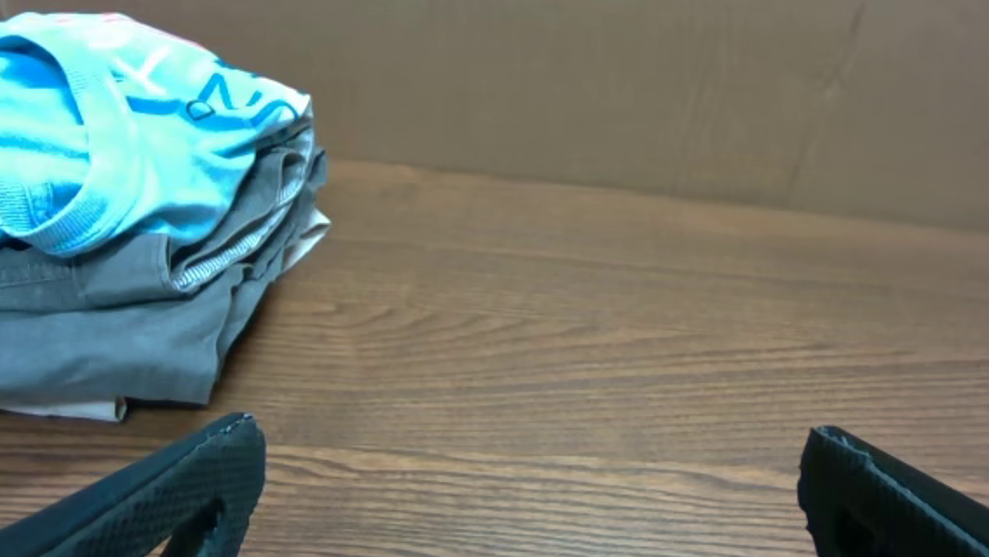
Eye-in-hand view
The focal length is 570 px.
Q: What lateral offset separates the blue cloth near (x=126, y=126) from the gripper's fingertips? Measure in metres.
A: Left: 0.209 metres
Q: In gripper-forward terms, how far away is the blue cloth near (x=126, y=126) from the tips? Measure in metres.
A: Roughly 0.213 metres
